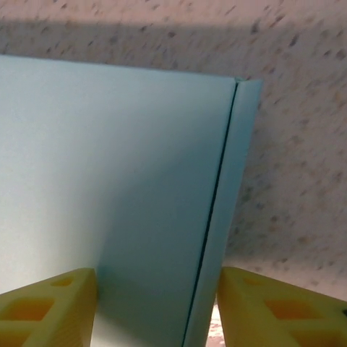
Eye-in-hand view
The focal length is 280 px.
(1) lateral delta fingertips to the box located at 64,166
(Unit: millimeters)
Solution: 31 mm left to line up with the box located at 64,166.
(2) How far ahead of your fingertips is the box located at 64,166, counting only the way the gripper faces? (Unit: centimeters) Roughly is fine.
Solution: Approximately 2 cm.
